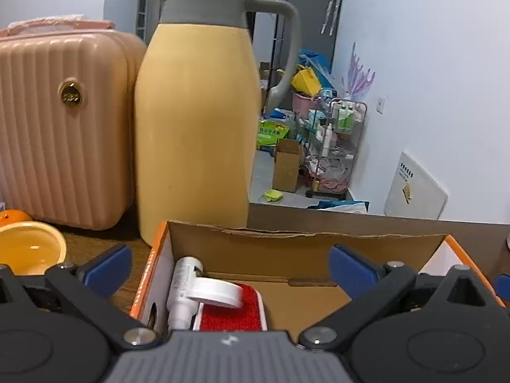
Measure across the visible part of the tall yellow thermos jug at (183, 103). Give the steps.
Actual size ≈ 13.1 cm
Endpoints: (135, 95), (259, 116)
Size in pixels = √((259 − 135)² + (116 − 95)²) = 126 px
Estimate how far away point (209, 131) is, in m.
0.298
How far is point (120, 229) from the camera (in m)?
0.380
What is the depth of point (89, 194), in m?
0.324
